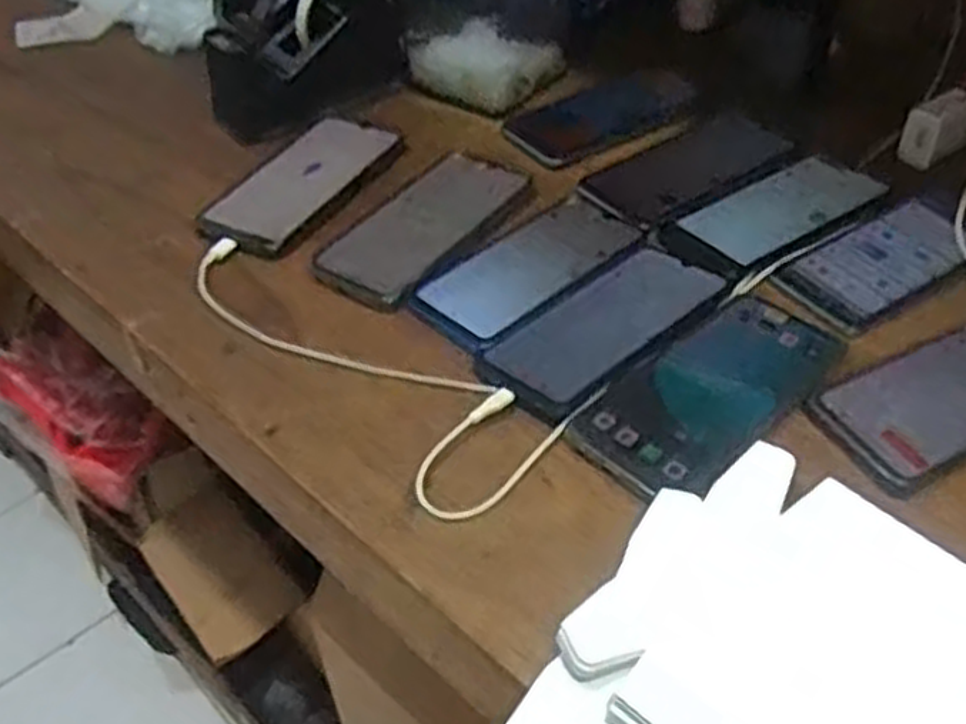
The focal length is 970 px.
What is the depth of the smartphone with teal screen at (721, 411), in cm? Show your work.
Opposite edges: (617, 479), (791, 315)
Real size across the line of sight ≈ 14.0 cm
Size in pixels = √((791 - 617)² + (479 - 315)²) = 239 px
Depth = focal length · real size / size in pixels = 970 · 14.0 / 239 = 56.8 cm
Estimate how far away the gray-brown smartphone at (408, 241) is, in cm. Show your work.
Opposite edges: (340, 292), (499, 166)
Real size across the line of sight ≈ 14.7 cm
Size in pixels = √((499 - 340)² + (292 - 166)²) = 203 px
Depth = focal length · real size / size in pixels = 970 · 14.7 / 203 = 70.2 cm
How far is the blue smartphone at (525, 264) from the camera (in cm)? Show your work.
Opposite edges: (438, 329), (621, 220)
Real size across the line of sight ≈ 14.5 cm
Size in pixels = √((621 - 438)² + (329 - 220)²) = 213 px
Depth = focal length · real size / size in pixels = 970 · 14.5 / 213 = 66.0 cm
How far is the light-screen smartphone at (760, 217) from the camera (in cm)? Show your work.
Opposite edges: (685, 260), (866, 175)
Real size across the line of sight ≈ 14.1 cm
Size in pixels = √((866 - 685)² + (260 - 175)²) = 200 px
Depth = focal length · real size / size in pixels = 970 · 14.1 / 200 = 68.4 cm
